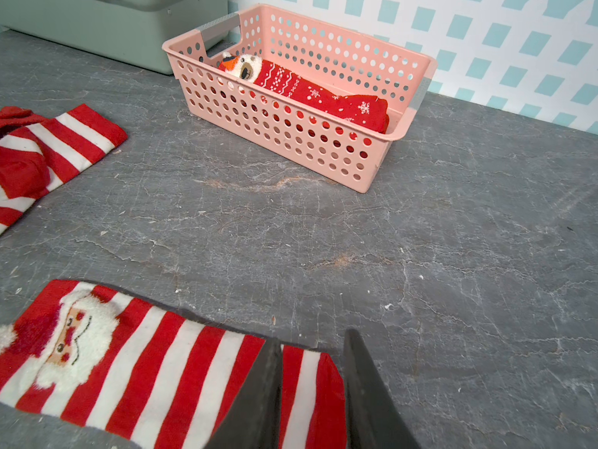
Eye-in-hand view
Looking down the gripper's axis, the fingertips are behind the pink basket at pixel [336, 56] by 16.6 inches.
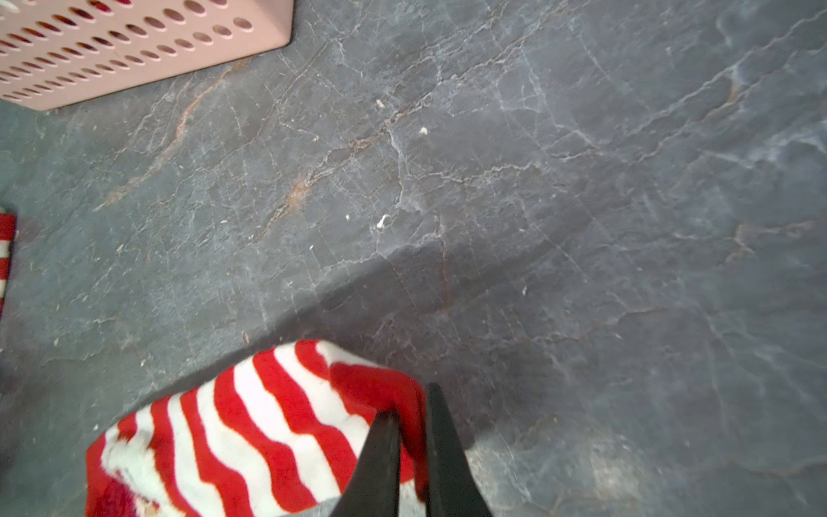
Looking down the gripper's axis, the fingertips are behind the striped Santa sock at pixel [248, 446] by 1.1 inches.
